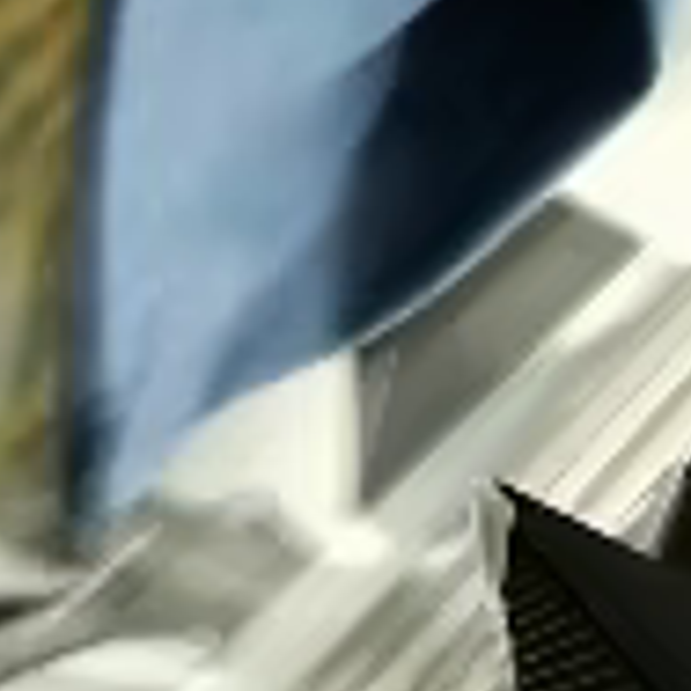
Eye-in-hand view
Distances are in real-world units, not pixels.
From point x=194, y=216 to point x=216, y=363 it is 43 millimeters.
The distance from the camera to point x=194, y=216 is 284 millimeters.
Seen from the camera, point x=356, y=496 lies further off than point x=349, y=128 by about 50 millimeters.
The distance from the camera to point x=628, y=194 exceeds that to point x=216, y=363 by 141 millimeters.
In camera coordinates, point x=297, y=69 has a depth of 288 millimeters.
